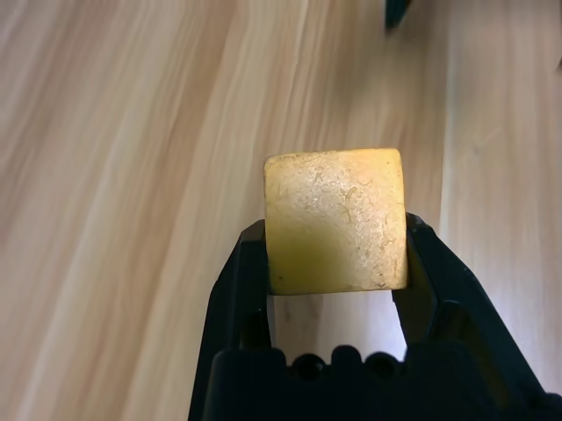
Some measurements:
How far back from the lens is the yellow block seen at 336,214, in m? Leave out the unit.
0.101
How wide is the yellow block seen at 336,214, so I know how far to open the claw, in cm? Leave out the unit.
4.0
